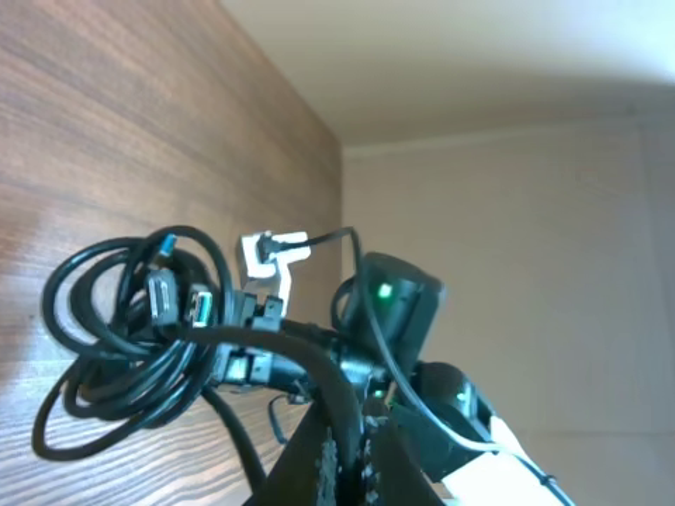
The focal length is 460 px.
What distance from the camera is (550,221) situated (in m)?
0.914

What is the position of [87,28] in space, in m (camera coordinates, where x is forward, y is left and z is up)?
(0.417, 0.225, 0.203)

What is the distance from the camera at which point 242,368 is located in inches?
12.21

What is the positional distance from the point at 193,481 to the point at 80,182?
1.158 feet

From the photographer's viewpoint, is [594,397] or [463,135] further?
[463,135]

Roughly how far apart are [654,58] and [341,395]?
92.2 centimetres

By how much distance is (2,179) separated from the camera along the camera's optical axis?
0.342m

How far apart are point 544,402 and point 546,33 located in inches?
26.14

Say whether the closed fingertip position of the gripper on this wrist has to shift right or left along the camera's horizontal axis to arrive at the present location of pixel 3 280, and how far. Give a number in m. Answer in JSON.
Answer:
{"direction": "left", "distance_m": 0.247}

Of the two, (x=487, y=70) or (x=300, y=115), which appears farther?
(x=300, y=115)

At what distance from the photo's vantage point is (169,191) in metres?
0.513

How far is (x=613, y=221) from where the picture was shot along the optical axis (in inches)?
34.58

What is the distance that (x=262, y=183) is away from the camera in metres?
0.713

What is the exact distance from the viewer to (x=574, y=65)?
76.3 centimetres

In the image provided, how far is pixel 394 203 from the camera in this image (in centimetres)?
102.9

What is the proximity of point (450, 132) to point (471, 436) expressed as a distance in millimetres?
795

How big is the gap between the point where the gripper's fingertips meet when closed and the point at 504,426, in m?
0.312

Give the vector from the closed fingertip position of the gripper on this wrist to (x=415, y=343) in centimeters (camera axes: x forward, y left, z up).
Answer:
(24.5, -5.6, -3.4)

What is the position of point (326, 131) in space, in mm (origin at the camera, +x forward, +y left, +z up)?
(994, 22, 264)

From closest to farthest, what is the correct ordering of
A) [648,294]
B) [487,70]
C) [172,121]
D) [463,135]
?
[172,121]
[487,70]
[648,294]
[463,135]

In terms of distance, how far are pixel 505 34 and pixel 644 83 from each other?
33.2 cm

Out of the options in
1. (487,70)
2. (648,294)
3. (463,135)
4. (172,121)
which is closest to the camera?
(172,121)

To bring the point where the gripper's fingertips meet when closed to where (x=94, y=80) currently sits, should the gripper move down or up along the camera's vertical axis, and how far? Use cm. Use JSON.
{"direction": "up", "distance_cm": 19.2}

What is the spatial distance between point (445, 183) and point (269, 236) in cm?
70.1

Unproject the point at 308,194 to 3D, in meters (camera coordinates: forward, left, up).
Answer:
(0.889, 0.055, 0.113)

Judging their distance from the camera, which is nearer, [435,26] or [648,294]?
[435,26]

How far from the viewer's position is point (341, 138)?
102.9 centimetres
